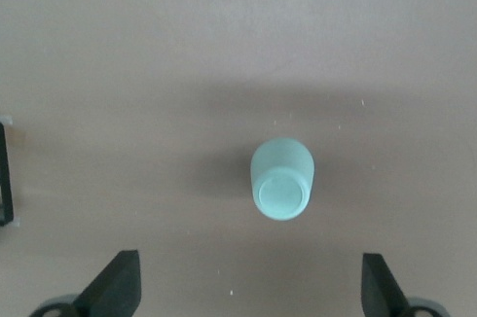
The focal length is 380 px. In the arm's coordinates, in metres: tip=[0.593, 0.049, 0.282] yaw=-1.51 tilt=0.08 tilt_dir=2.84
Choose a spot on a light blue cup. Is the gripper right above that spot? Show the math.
Light blue cup: at (282, 162)
Spot straight below the gripper: (275, 129)
Error right in the picture ≈ 0.010 m
Error up in the picture ≈ -0.021 m
Picture right, in the arm's axes = (cos(yaw), sin(yaw)) = (cos(-1.51), sin(-1.51)) = (0.061, -0.998)
Picture up, in the arm's axes = (-sin(yaw), cos(yaw)) = (0.998, 0.061)
Move = error right × picture right + error up × picture up = 0.010 × (0.061, -0.998) + (-0.021) × (0.998, 0.061) = (-0.020, -0.011) m
Target = tip + move = (0.593, 0.049) + (-0.020, -0.011) = (0.573, 0.038) m
Length of the move = √((-0.020)² + (-0.011)²) = 0.023 m
Lined up (within 0.02 m)? 0.023 ≥ 0.02, so no
